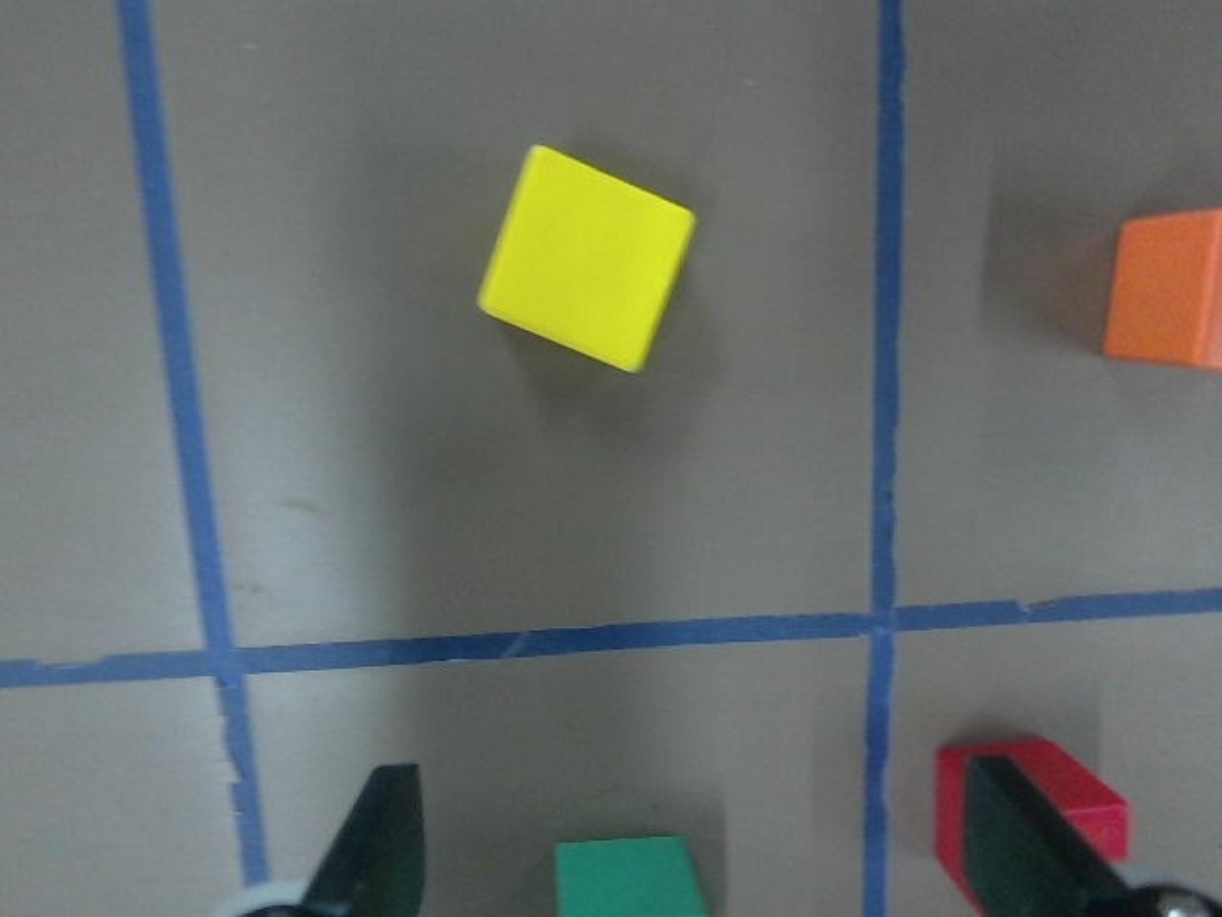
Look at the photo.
Q1. Can I get the width of the yellow block at (587, 256)?
A1. ~5.1 centimeters.

Q2. If I'm looking through this camera, how far away is the red block at (1093, 807)?
A2. ~30.4 centimeters.

Q3. I'd like to know which is nearer the camera: the yellow block at (587, 256) or the green block at (642, 877).
A3. The yellow block.

Q4. Measure how far the red block at (1093, 807) and the green block at (642, 877) are from each other.
A4. ~15.8 centimeters.

